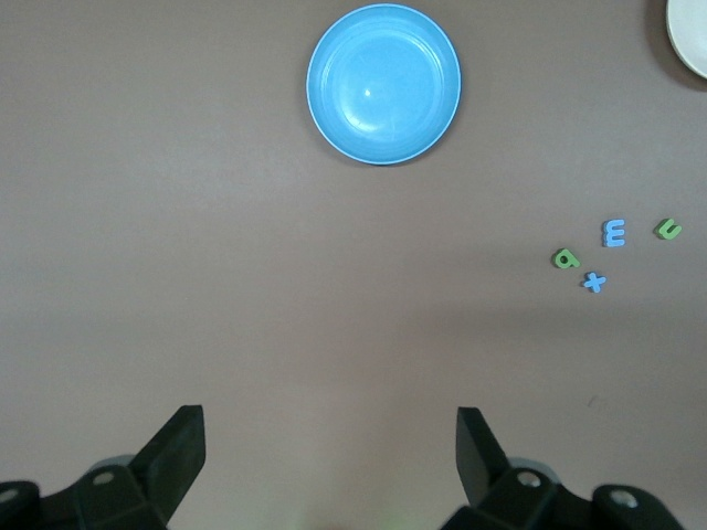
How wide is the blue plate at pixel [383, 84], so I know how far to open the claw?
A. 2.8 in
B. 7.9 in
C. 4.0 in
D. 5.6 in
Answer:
B
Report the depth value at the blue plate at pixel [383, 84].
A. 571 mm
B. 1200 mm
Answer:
A
